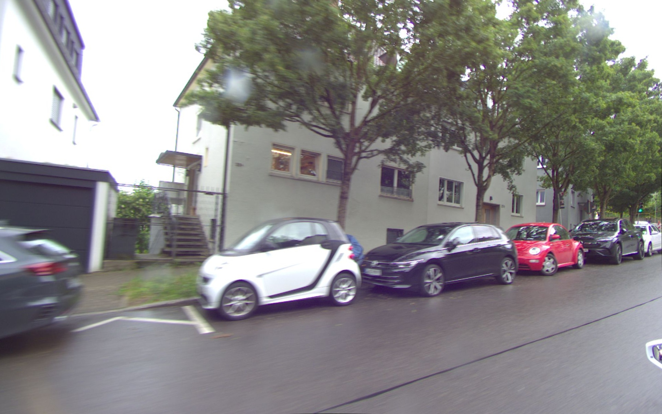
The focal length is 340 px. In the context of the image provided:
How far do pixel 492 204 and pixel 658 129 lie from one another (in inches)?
357

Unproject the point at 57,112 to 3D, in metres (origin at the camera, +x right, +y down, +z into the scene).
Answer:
(-11.31, -3.80, 13.89)

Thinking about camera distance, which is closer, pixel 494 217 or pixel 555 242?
pixel 555 242

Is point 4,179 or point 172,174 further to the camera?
point 172,174

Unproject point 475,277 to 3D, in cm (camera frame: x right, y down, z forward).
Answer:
(360, 166, 861)

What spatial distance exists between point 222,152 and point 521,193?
745 inches

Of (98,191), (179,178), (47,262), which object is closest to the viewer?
(47,262)

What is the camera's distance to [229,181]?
11033 mm

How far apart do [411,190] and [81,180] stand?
12506 mm

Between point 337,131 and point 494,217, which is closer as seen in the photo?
point 337,131

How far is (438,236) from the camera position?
29.1ft

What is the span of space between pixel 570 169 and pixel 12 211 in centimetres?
2144

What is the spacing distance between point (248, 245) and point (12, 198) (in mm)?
7198

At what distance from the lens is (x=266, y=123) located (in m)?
7.10

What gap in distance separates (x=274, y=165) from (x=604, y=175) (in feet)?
63.6

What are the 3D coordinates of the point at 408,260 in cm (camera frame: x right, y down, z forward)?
(148, 97, 671)

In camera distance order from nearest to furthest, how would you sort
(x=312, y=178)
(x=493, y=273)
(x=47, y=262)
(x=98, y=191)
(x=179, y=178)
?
(x=47, y=262), (x=493, y=273), (x=98, y=191), (x=312, y=178), (x=179, y=178)

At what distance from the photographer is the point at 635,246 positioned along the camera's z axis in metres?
13.9

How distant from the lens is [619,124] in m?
13.1

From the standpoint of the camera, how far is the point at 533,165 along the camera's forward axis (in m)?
22.7

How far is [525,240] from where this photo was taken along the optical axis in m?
9.79

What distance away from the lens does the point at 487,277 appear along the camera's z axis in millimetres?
8702

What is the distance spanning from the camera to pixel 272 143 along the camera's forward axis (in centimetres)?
1202
